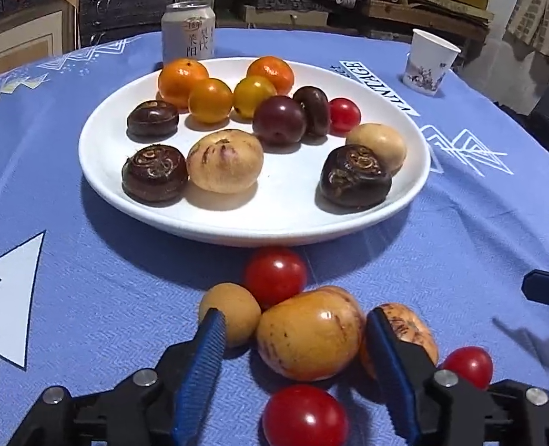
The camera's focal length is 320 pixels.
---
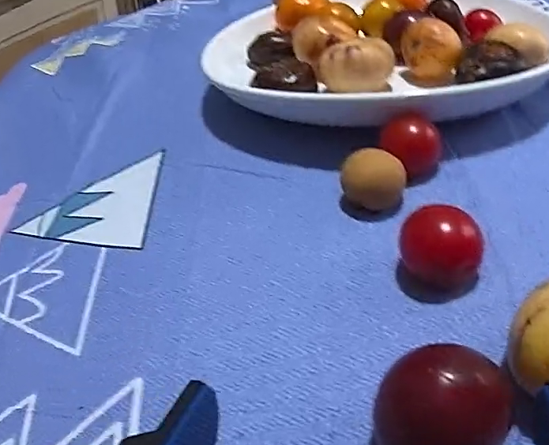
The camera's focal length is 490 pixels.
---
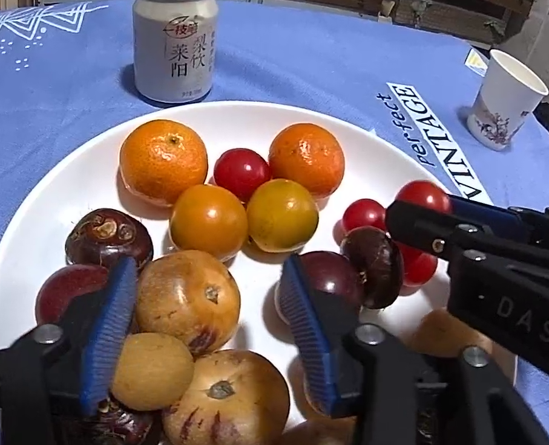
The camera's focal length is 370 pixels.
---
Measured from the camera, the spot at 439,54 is 46.2 centimetres away.
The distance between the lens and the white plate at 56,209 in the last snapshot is 16.1 centimetres.
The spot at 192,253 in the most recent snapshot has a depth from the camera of 14.7 centimetres.
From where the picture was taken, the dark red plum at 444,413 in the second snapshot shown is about 10.6 centimetres away.
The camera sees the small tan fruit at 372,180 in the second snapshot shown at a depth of 21.0 centimetres.
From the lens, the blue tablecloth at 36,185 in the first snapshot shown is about 20.5 centimetres away.
